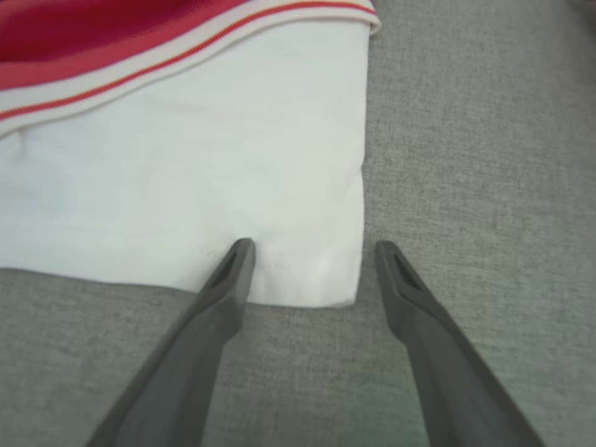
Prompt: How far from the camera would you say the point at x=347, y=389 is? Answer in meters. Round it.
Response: Roughly 0.09 meters from the viewpoint.

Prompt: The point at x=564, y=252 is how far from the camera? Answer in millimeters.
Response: I'd estimate 101 millimeters.

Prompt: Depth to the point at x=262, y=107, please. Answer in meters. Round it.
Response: About 0.12 meters from the camera.

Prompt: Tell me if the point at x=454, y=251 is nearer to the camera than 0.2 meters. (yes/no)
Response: yes

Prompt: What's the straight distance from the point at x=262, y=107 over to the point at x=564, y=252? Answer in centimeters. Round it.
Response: Roughly 12 centimeters.

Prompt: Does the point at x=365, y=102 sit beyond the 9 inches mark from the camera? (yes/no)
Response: no

